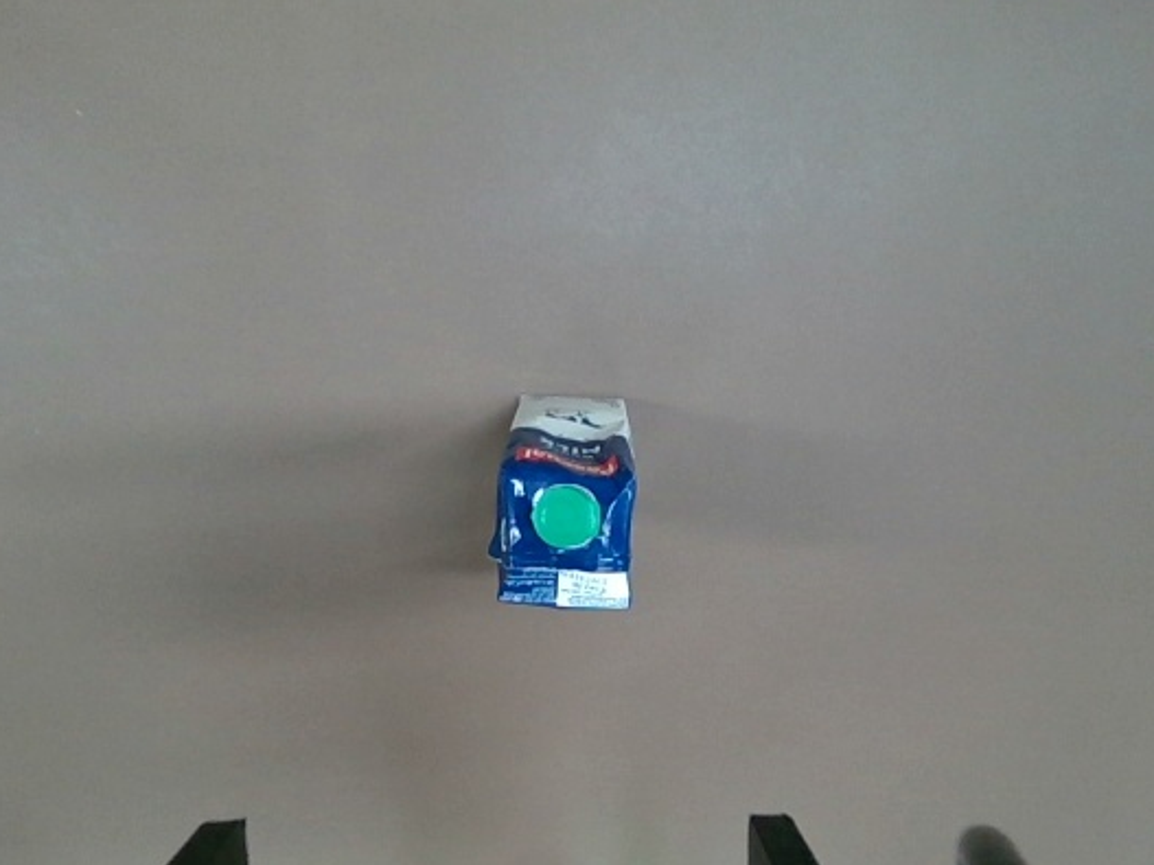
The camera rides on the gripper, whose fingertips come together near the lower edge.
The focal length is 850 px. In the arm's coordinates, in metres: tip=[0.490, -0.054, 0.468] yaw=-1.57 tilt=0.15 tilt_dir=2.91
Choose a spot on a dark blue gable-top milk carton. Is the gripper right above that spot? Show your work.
Dark blue gable-top milk carton: pixel (566, 487)
Going straight down, the gripper lands at: (545, 500)
Offset right in the picture ~ 0.010 m
Offset up in the picture ~ 0.006 m
Picture right, in the arm's axes = (cos(yaw), sin(yaw)) = (cos(-1.57), sin(-1.57)) = (0.001, -1.000)
Picture up, in the arm's axes = (-sin(yaw), cos(yaw)) = (1.000, 0.001)
Move = offset right * picture right + offset up * picture up = 0.010 * (0.001, -1.000) + 0.006 * (1.000, 0.001) = (0.006, -0.010) m
Goal = tip + move = (0.490, -0.054) + (0.006, -0.010) = (0.496, -0.064) m
Length of the move = sqrt(0.006**2 + (-0.010)**2) = 0.012 m
Lined up (within 0.02 m)? 0.012 < 0.02, so yes
